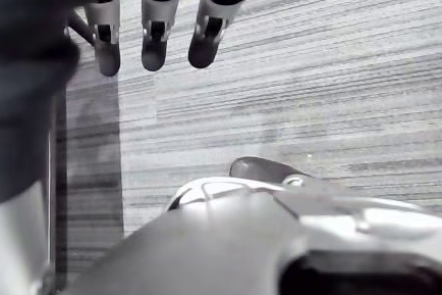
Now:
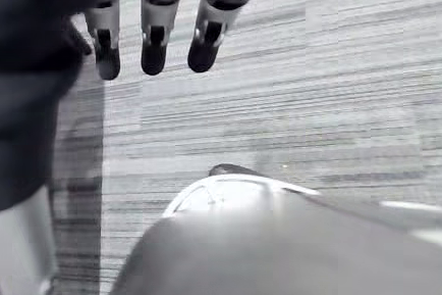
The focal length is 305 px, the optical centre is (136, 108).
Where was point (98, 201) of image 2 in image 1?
[119, 196]
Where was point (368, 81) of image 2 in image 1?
[395, 63]
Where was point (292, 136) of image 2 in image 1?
[315, 124]
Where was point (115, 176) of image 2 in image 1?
[134, 171]
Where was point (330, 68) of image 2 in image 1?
[354, 51]
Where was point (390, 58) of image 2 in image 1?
[419, 37]
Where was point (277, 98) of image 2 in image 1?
[298, 85]
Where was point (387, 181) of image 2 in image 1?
[417, 167]
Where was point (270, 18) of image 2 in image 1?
[287, 1]
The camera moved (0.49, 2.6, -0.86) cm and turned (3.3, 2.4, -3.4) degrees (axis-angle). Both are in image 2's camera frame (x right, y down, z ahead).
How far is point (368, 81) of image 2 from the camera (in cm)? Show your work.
Same point in image 1: (395, 63)
Lens distortion: small
With the camera's turn undone = (395, 63) rotated by (-3.3, -2.4, 3.4) degrees = (374, 96)
Parallax in y = 96 − 81 = 15 px
Pixels from centre = 96 − 108 = -12 px
Depth = (focal length × move down − pixels from centre × move ahead) ÷ parallax = (305 × 2.6 − (-12) × (-0.86)) ÷ 15 = (793 − 10.32) ÷ 15 = 782.68 ÷ 15 = 52.2 cm
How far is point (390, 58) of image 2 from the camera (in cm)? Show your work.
Same point in image 1: (419, 37)
Lens distortion: small
With the camera's turn undone = (419, 37) rotated by (-3.3, -2.4, 3.4) degrees = (396, 73)
Parallax in y = 73 − 58 = 15 px
Pixels from centre = 73 − 108 = -35 px
Depth = (focal length × move down − pixels from centre × move ahead) ÷ parallax = (305 × 2.6 − (-35) × (-0.86)) ÷ 15 = (793 − 30.1) ÷ 15 = 762.9 ÷ 15 = 50.9 cm
